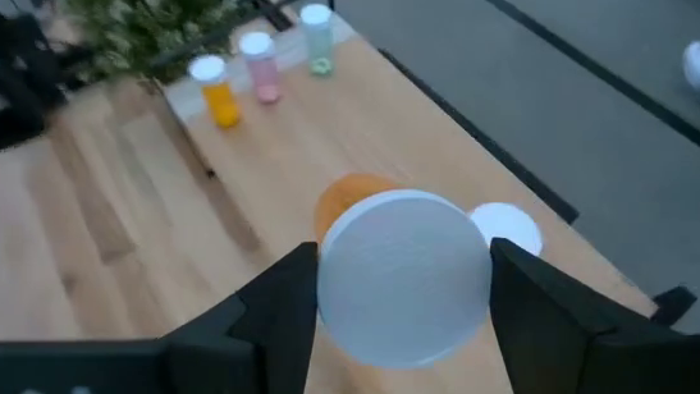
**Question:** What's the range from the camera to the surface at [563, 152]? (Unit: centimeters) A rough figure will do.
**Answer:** 150 centimeters

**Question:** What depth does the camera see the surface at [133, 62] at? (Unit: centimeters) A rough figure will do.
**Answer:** 44 centimeters

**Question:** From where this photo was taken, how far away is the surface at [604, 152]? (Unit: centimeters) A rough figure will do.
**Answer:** 149 centimeters

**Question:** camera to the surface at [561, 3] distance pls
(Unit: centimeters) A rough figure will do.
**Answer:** 194 centimeters

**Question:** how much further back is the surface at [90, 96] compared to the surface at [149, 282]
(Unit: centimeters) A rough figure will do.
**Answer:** 14 centimeters

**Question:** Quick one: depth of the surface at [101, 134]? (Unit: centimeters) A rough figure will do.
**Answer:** 55 centimeters

